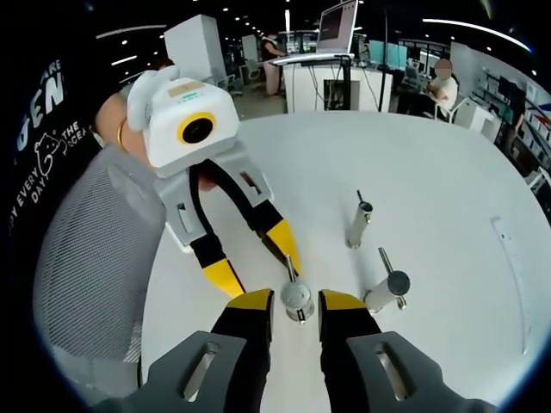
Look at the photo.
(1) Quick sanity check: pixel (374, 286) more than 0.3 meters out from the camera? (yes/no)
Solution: no
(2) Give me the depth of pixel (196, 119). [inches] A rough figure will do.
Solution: around 4 inches
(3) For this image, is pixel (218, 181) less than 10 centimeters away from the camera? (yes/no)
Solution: no
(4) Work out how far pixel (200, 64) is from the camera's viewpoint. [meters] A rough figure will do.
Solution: around 2.39 meters
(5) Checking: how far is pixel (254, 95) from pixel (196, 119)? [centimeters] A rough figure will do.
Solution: around 418 centimeters
